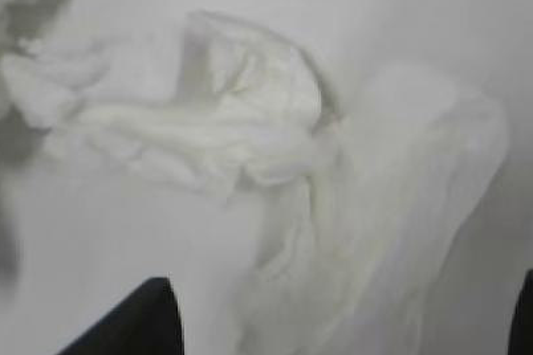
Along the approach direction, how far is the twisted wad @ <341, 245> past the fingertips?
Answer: 2.0 cm.
